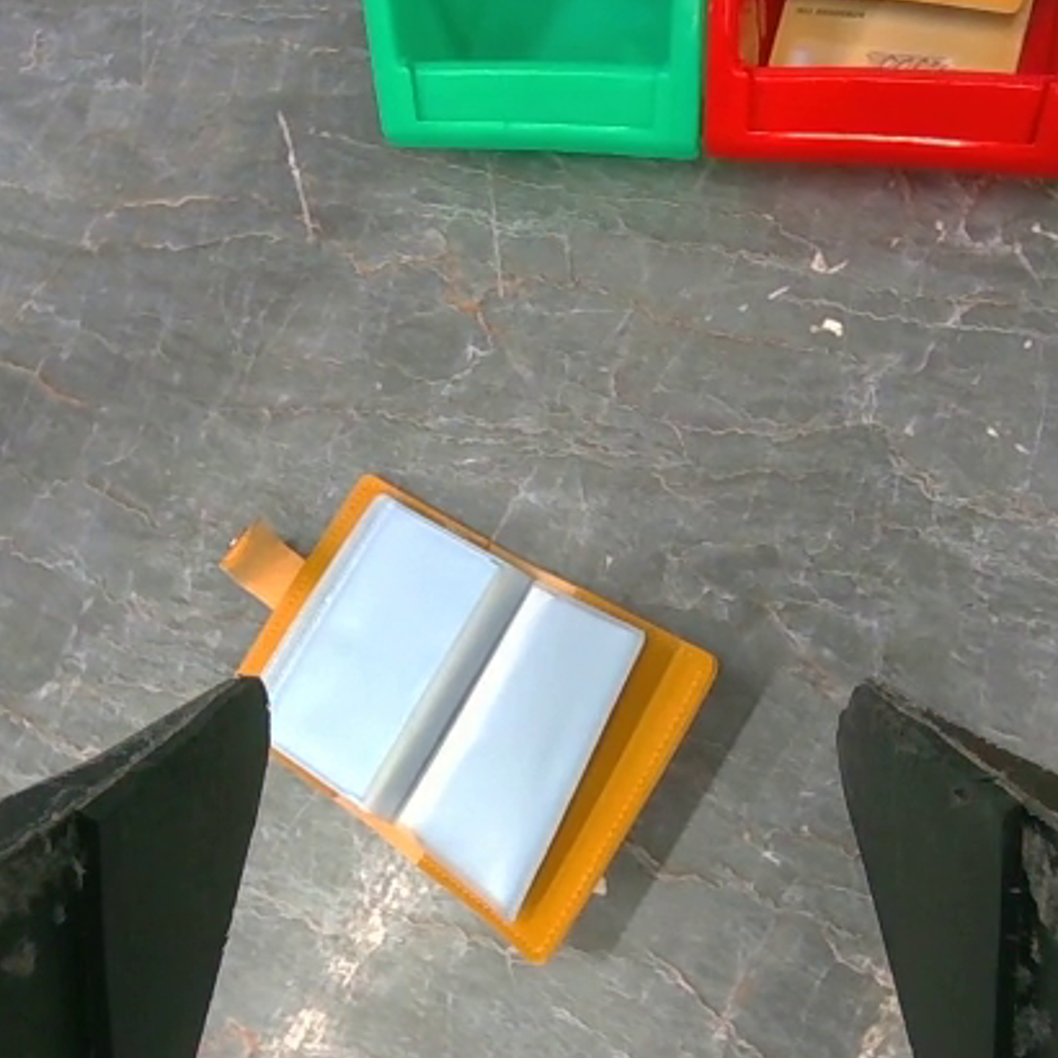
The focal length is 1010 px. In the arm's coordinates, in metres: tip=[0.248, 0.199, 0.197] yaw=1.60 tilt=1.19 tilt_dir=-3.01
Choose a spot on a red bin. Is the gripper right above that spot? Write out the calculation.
Red bin: at (1023, 122)
Going straight down, the gripper lands at: (686, 801)
Offset right in the image ≈ 0.118 m
Offset up in the image ≈ 0.199 m
Image right, in the arm's axes = (cos(yaw), sin(yaw)) = (cos(1.60), sin(1.60)) = (-0.029, 1.000)
Image up, in the arm's axes = (-sin(yaw), cos(yaw)) = (-1.000, -0.029)
Move = offset right × image right + offset up × image up = 0.118 × (-0.029, 1.000) + 0.199 × (-1.000, -0.029) = (-0.202, 0.112) m
New position = tip + move = (0.248, 0.199) + (-0.202, 0.112) = (0.046, 0.311) m
Distance to move = √((-0.202)² + 0.112²) = 0.231 m
Lined up (within 0.02 m)? 0.231 ≥ 0.02, so no
